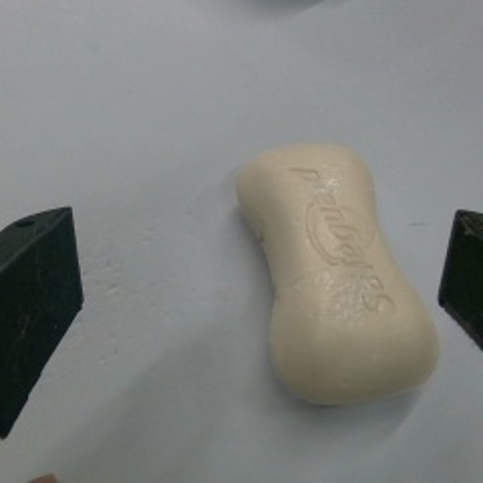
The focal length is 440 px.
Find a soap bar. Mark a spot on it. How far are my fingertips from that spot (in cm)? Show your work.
Where the fingertips would meet: pixel (252, 222), depth ≈ 10.8 cm
Soap bar: pixel (353, 333), depth ≈ 12.1 cm
Forward = object depth - fingertip depth = 12.1 - 10.8 = 1.3 cm
Right of the fingertips ≈ 2.8 cm
Down from the fingertips ≈ 3.0 cm
Distance = sqrt(forward^2 + right^2 + down^2) = sqrt(1.3^2 + 2.8^2 + 3.0^2) = 4.3 cm
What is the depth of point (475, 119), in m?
0.215
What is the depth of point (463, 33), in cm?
25.3
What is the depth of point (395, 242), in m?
0.174
